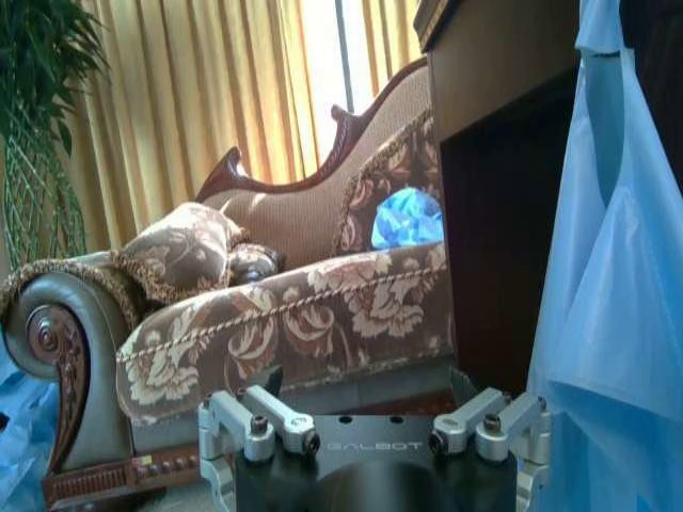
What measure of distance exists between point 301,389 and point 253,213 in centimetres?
102.1

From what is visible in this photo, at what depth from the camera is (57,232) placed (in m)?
1.946

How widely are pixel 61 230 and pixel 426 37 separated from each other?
2.233 meters

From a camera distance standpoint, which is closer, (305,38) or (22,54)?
(22,54)

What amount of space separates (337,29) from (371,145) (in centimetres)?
85.2

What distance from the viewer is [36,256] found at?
1773mm

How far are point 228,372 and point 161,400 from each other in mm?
187

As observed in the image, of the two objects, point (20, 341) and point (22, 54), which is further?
point (22, 54)

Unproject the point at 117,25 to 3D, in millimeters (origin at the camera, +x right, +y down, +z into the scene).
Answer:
(-1489, -1168, 2261)

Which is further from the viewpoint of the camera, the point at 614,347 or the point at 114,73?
the point at 114,73

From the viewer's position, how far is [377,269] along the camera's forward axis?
93.9 centimetres

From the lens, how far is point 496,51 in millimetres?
379

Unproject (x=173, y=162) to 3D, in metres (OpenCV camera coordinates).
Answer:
(-1.165, -0.508, 2.351)

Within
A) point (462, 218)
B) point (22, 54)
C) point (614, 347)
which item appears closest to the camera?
point (614, 347)

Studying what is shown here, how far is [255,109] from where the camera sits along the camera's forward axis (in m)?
2.325

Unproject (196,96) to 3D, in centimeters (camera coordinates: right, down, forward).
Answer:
(-99.0, -83.3, 231.5)

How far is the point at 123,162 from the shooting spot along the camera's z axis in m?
2.349

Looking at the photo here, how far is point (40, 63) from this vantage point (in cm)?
167.7

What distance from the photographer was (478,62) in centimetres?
42.2

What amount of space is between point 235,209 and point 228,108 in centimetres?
81.7

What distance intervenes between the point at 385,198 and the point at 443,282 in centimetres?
64.0

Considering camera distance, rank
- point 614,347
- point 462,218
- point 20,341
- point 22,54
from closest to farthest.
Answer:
1. point 614,347
2. point 462,218
3. point 20,341
4. point 22,54

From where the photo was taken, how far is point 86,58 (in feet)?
6.771
